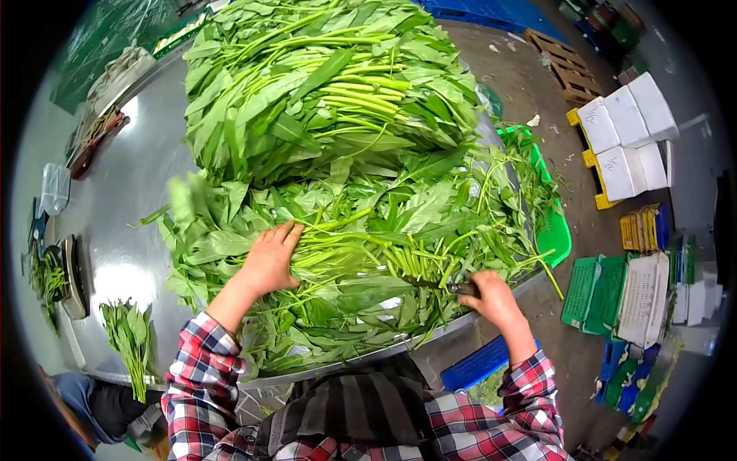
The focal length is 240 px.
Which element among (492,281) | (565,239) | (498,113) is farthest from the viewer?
(565,239)

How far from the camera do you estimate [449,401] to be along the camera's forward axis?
20.8cm

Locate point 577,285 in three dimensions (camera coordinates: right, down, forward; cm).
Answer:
(145.1, 38.9, 117.5)

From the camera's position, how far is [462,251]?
0.461 metres

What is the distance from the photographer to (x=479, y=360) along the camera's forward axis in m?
1.058

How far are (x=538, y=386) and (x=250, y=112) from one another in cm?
57.7

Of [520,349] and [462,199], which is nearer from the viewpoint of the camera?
[520,349]

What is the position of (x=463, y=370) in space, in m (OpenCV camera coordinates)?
(0.499, 0.772, 1.077)

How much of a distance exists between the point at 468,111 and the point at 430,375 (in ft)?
4.490

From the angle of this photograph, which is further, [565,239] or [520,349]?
[565,239]

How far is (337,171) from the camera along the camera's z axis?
37.8 centimetres

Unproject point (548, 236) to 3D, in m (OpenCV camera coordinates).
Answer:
(1.100, 0.034, 1.189)

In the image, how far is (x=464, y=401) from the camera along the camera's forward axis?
0.204 m

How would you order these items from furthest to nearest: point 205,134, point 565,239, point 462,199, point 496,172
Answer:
1. point 565,239
2. point 496,172
3. point 462,199
4. point 205,134

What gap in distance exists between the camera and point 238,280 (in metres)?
0.288

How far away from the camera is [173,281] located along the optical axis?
0.393 meters

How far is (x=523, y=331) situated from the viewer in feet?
1.034

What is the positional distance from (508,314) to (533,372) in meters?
0.115

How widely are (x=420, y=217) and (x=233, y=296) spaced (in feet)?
1.099

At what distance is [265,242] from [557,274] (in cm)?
166.0

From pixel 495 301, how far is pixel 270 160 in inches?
16.83

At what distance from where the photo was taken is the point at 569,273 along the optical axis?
4.129 ft

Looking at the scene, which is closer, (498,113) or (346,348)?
(346,348)
